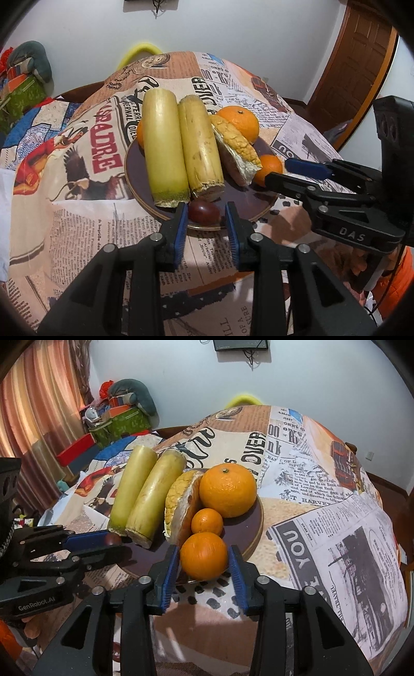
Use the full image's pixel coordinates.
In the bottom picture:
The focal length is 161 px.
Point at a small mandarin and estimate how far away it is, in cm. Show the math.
Position in the image: (207, 521)
Edges: (191, 520), (223, 522)
Apparent size = sqrt((223 - 191)^2 + (522 - 520)^2) = 32 px
Actual size ≈ 3.2 cm
Depth = focal length * actual size / apparent size = 161 * 3.2 / 32 = 16.1 cm
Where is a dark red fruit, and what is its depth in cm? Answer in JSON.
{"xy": [113, 539], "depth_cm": 14.5}
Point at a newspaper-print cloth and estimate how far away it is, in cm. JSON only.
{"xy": [324, 521], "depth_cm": 15.7}
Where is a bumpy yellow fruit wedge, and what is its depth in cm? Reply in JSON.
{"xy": [179, 500], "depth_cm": 14.0}
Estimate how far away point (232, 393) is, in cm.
102.9
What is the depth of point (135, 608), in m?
0.057
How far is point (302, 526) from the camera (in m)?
0.157
